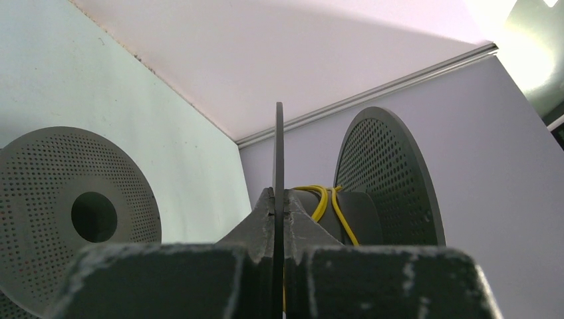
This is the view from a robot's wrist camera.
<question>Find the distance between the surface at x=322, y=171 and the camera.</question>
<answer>Around 0.990 metres</answer>
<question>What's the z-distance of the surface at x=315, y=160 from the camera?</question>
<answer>Around 1.008 metres</answer>
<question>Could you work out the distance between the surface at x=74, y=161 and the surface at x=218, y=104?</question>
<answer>Around 0.588 metres</answer>
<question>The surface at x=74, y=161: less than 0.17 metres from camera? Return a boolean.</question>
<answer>False</answer>
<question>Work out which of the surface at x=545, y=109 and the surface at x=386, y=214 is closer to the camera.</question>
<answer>The surface at x=386, y=214</answer>
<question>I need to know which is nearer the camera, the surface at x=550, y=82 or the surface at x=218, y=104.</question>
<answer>The surface at x=218, y=104</answer>
